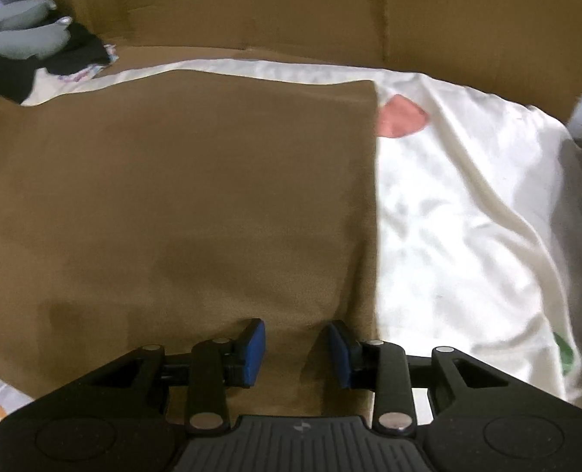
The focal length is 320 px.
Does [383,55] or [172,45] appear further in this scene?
[172,45]

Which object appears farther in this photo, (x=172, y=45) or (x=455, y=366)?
(x=172, y=45)

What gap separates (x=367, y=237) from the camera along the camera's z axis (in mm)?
174

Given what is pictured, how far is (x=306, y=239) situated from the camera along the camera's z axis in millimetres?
178

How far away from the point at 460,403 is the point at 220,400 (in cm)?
5.3

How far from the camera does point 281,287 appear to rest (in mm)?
160

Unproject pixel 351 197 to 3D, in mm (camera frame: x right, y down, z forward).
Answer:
(36, -23, 192)

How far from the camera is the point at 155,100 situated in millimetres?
288

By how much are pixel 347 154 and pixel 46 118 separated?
14.73 inches

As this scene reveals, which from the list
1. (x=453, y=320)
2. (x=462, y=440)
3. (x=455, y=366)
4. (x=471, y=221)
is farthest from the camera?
(x=471, y=221)

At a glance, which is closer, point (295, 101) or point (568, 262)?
point (568, 262)

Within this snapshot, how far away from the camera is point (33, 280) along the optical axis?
0.18 meters

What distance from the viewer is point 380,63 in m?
0.34

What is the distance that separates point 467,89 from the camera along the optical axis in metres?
0.28

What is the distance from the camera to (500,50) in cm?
24.1

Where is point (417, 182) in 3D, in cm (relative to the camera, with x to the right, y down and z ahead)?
(9.3, -4.1, 22.5)

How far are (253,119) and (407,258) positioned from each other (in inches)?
6.33

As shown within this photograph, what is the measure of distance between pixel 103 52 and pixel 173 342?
0.59m

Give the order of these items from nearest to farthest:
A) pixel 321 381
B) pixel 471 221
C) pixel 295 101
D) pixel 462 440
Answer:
pixel 462 440 < pixel 321 381 < pixel 471 221 < pixel 295 101

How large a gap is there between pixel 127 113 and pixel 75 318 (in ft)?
0.70

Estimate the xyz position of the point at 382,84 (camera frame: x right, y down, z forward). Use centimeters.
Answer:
(9.2, -15.9, 30.1)

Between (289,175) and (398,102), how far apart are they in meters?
0.16

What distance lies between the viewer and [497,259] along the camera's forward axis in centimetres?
18.3
